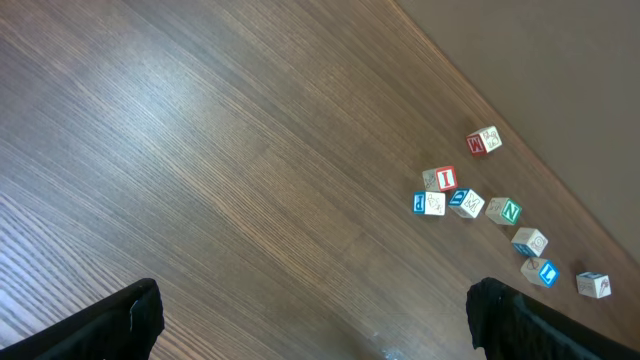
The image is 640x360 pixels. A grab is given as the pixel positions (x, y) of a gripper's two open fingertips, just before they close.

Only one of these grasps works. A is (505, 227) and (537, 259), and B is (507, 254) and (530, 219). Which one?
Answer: B

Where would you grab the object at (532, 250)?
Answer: [[514, 254], [529, 226]]

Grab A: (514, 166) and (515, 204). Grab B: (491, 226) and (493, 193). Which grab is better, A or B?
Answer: B

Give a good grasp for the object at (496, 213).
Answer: [[496, 191], [497, 230]]

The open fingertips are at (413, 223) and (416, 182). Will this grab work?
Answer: Yes

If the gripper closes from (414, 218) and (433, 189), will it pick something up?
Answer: No

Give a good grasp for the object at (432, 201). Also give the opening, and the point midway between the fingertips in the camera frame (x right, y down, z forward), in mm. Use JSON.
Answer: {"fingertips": [[403, 187], [442, 221]], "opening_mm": 76, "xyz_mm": [142, 32, 451]}

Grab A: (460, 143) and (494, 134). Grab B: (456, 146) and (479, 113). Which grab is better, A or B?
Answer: A

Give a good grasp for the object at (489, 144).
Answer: [[461, 124], [494, 159]]

